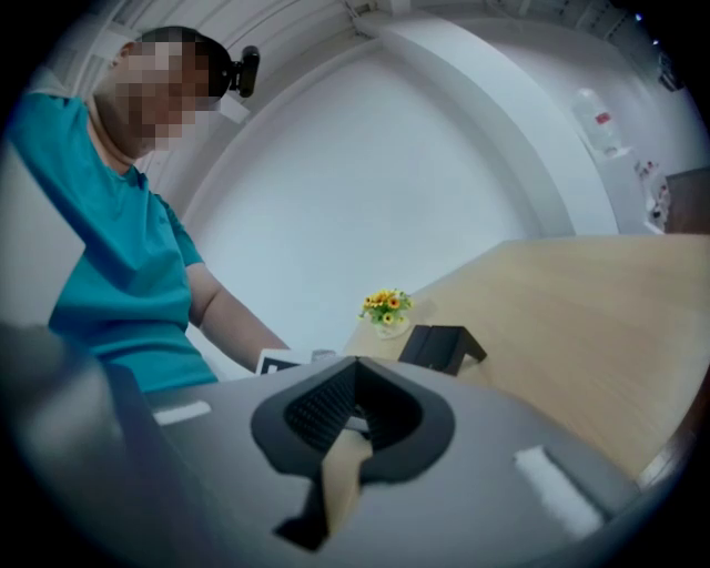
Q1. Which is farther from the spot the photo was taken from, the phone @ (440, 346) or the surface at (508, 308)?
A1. surface at (508, 308)

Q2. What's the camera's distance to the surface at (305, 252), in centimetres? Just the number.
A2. 105.0

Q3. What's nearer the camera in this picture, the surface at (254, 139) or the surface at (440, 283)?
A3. surface at (440, 283)

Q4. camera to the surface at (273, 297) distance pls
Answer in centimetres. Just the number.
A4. 117.2

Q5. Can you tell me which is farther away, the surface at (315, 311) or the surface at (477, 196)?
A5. surface at (315, 311)

